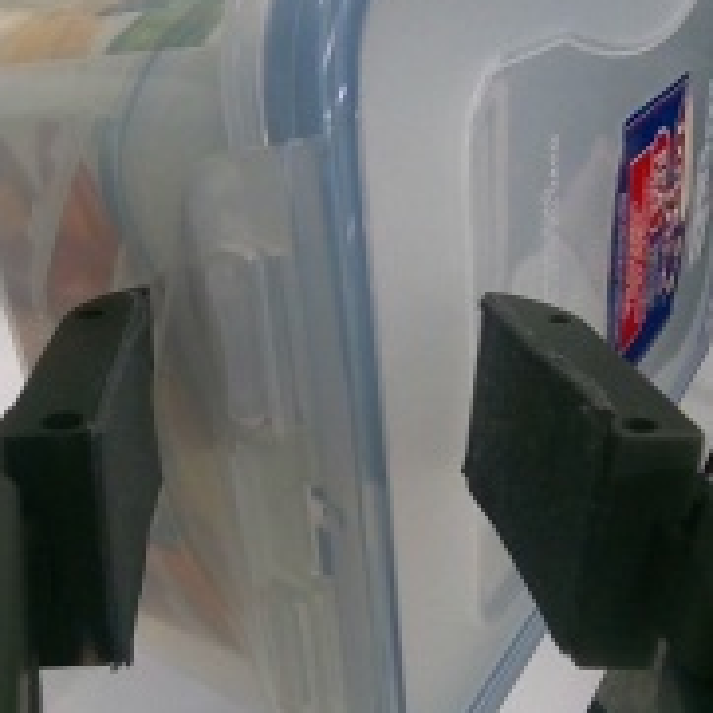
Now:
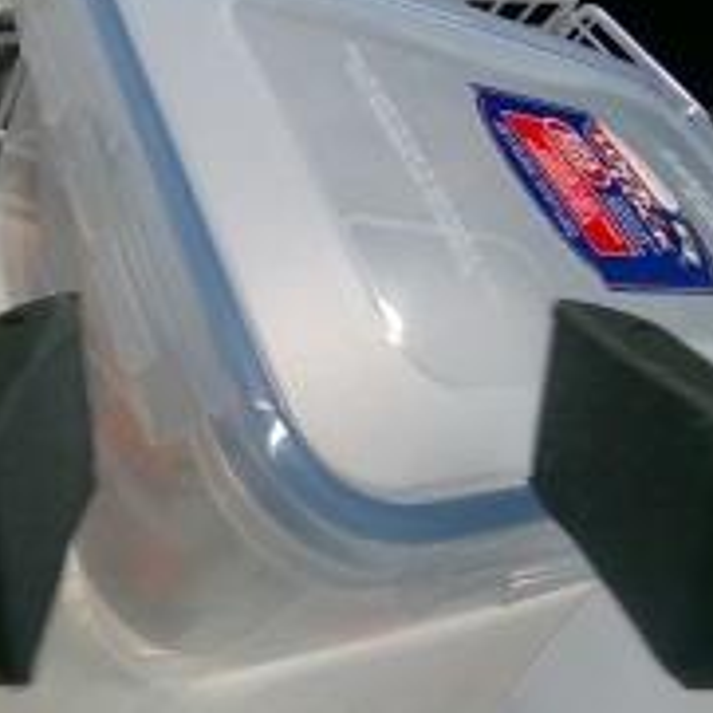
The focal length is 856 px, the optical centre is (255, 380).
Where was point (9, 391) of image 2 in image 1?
on the gripper
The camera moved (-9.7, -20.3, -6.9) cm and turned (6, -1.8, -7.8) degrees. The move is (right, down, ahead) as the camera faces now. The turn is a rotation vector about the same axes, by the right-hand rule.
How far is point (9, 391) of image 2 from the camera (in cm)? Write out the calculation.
Match in image 1: it moves with the camera, so can't triangulate
Depth by eye ≈ 8.3 cm
